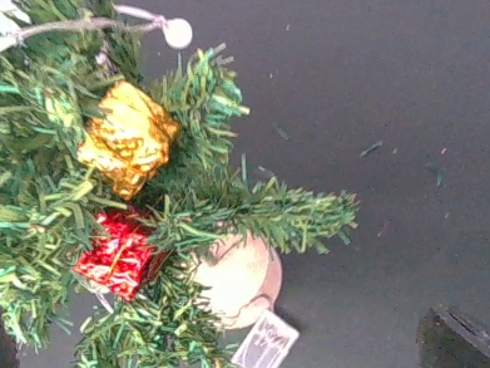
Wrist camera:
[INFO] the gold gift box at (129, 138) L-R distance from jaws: 1.3 inches left
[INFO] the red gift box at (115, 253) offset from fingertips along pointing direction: 4.6 inches
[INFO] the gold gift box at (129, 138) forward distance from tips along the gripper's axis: 4.3 inches
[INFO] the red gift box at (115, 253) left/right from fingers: 1.8 inches left
